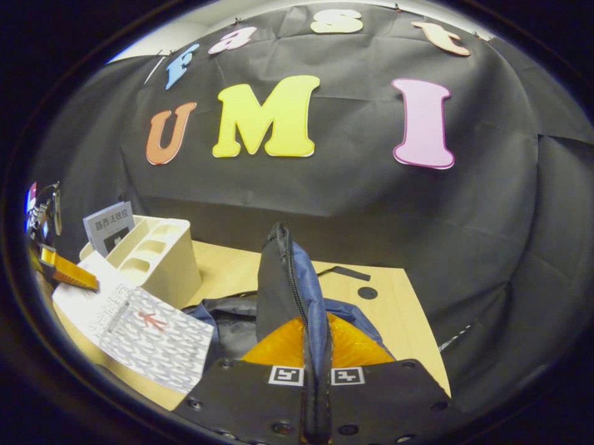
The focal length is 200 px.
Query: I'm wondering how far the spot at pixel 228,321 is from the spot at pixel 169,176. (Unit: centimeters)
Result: 69.7 centimeters
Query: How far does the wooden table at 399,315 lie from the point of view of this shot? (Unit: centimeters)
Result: 39.6 centimeters
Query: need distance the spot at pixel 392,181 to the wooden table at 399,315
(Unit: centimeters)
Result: 38.2 centimeters
